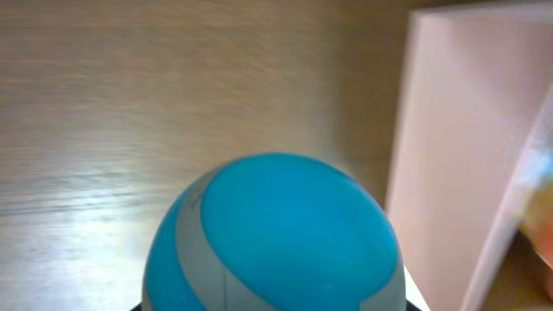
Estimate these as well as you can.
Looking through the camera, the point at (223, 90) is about nineteen centimetres away.
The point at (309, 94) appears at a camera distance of twenty centimetres.
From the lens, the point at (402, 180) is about twenty-two centimetres away.
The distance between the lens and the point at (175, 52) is eighteen centimetres.
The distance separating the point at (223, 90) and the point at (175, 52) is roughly four centimetres.
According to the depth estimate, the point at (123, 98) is nineteen centimetres from the camera.
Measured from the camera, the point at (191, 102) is nineteen centimetres away.
